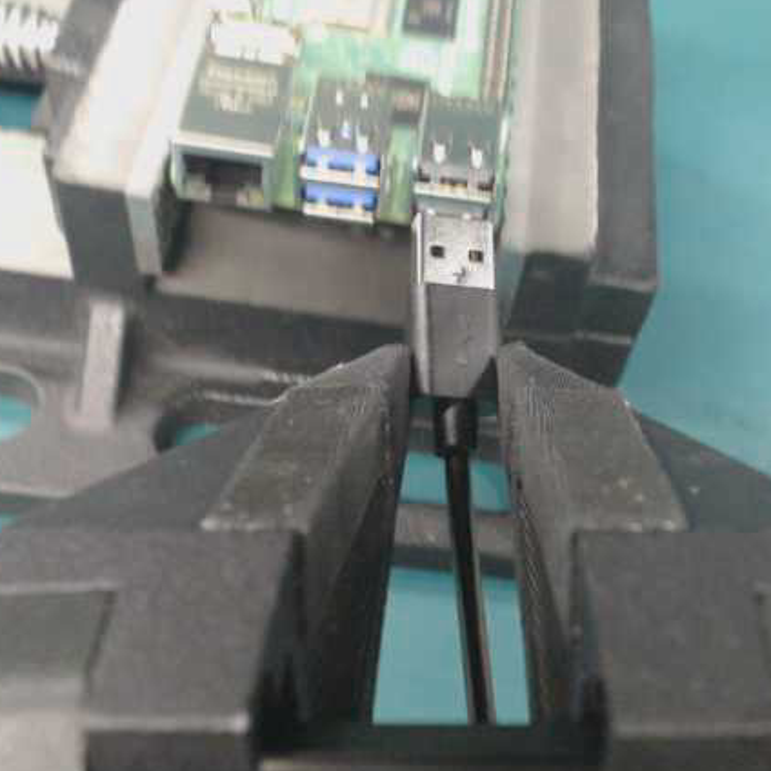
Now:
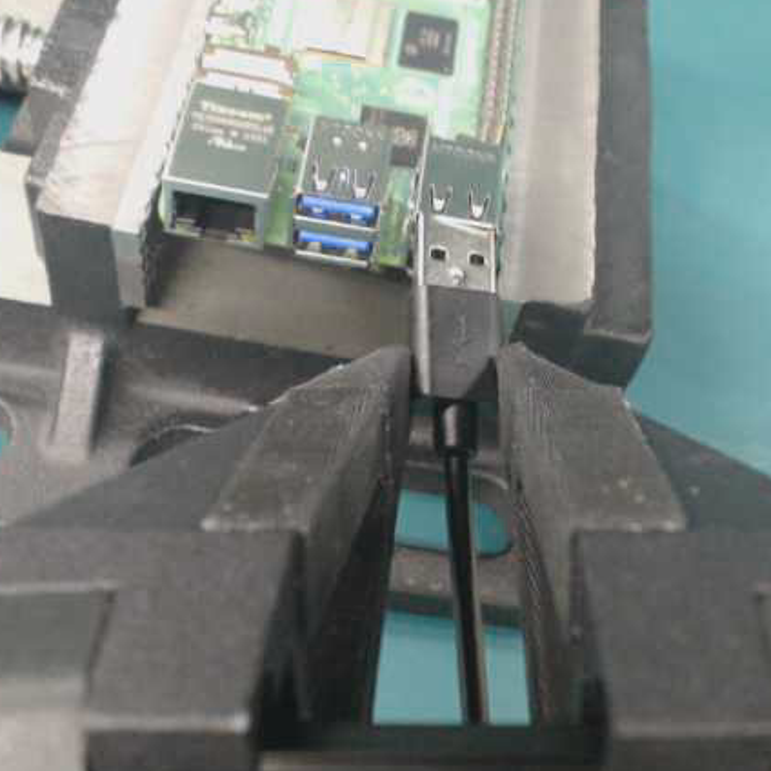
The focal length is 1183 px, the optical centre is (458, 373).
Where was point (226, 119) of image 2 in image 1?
[231, 84]
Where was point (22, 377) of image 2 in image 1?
[47, 350]
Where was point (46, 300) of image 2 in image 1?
[67, 272]
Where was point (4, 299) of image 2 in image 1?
[27, 274]
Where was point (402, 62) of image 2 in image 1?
[405, 31]
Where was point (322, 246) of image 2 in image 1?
[329, 203]
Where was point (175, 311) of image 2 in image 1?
[190, 278]
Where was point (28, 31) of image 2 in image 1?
[44, 18]
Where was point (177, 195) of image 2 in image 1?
[186, 158]
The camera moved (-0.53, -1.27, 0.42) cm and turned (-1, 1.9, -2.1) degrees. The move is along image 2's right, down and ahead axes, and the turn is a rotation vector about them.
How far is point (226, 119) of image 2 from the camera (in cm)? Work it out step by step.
Same point in image 1: (231, 84)
Lens distortion: small
With the camera's turn undone = (231, 84) rotated by (1, -1.9, 2.1) degrees = (200, 51)
Disparity in y = 51 - 119 = -68 px
Pixels from centre = 51 - 373 = -322 px
Depth = (focal length * move down - pixels from centre * move ahead) / disparity = (1183 * (-1.27) - (-322) * 0.42) / (-68) = (-1502.41 - (-135.24)) / (-68) = -1367.17 / (-68) = 20.1 cm
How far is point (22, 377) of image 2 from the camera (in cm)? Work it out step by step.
Same point in image 1: (47, 350)
Lens distortion: small
With the camera's turn undone = (47, 350) rotated by (1, -1.9, 2.1) degrees = (4, 313)
Disparity in y = 313 - 377 = -64 px
Pixels from centre = 313 - 373 = -60 px
Depth = (focal length * move down - pixels from centre * move ahead) / disparity = (1183 * (-1.27) - (-60) * 0.42) / (-64) = (-1502.41 - (-25.2)) / (-64) = -1477.21 / (-64) = 23.1 cm
